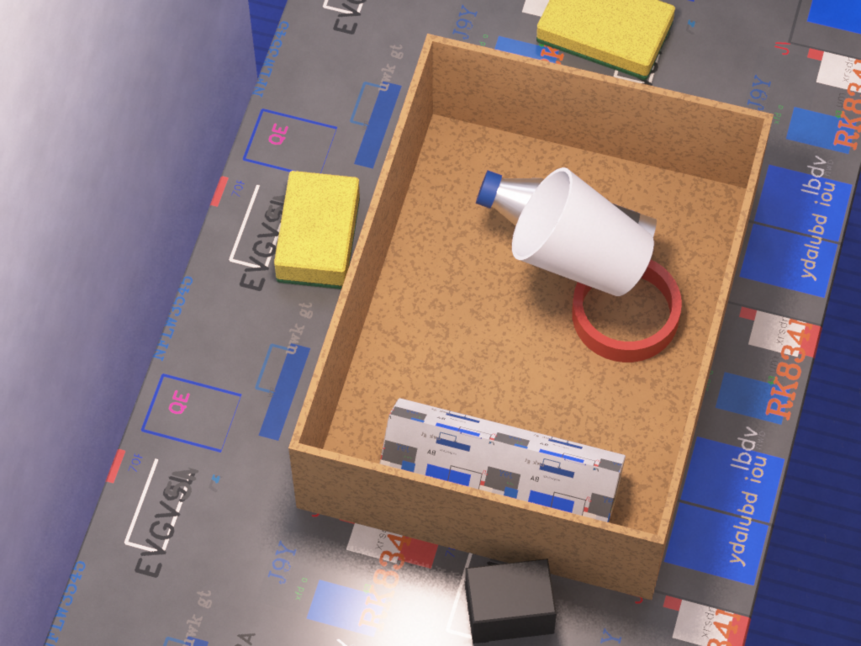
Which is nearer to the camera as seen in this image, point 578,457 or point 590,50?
point 578,457

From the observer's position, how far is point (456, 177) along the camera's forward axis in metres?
2.201

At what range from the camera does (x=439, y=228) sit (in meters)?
2.177

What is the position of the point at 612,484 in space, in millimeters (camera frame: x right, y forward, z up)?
(146, 2012, -129)

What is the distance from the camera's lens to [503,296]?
2147 millimetres

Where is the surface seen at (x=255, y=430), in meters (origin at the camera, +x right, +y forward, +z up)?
(-0.146, 2.094, -0.090)

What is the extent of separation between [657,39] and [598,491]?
45.2cm

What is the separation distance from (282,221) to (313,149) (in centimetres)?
10.2

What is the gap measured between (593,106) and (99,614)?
1.961 feet

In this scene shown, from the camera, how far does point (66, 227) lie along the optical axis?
2.360m

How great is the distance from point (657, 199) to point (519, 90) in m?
0.156

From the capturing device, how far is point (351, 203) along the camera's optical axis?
84.74 inches

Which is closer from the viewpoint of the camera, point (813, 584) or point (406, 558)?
point (406, 558)

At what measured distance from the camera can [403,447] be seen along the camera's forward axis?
2.039m

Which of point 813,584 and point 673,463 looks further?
point 813,584

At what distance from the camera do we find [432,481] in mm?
1942

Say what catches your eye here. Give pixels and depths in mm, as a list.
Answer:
- sponge (609, 31): 2241 mm
- block (510, 600): 1973 mm

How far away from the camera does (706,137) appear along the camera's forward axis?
2.140 metres
